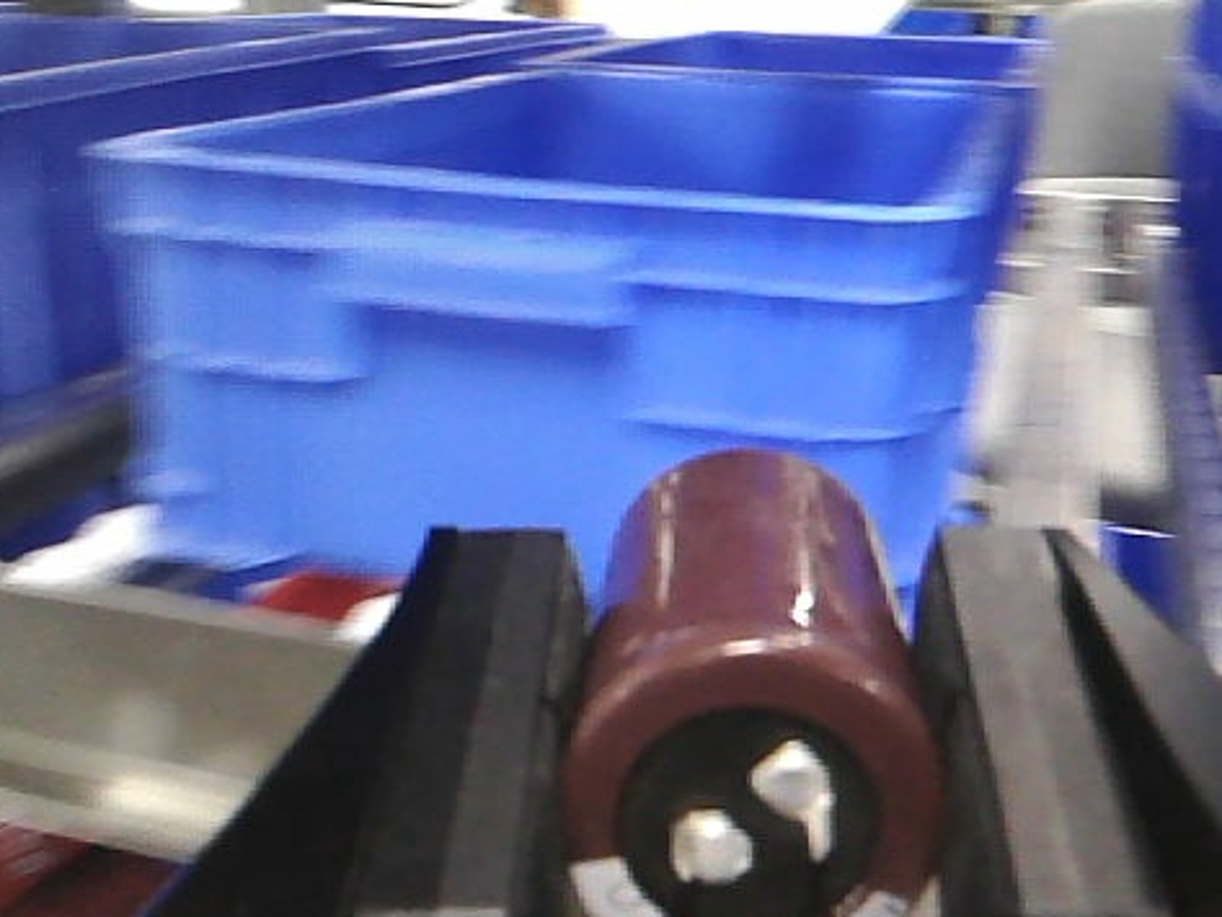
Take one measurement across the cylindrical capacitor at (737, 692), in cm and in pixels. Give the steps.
Physical span ~ 2.6 cm
Edge pixels: (579, 692), (918, 692)
Span in the image = 918 - 579 = 339 px
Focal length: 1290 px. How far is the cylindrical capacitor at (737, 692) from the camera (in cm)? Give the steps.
Depth = focal length * physical span / span in the image = 1290 * 2.6 / 339 = 9.9 cm
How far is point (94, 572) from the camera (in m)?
0.510
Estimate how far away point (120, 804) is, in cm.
46.3
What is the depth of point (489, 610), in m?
0.099
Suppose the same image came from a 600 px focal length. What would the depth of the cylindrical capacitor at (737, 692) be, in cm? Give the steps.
Depth = focal length * physical span / span in the image = 600 * 2.6 / 339 = 4.6 cm
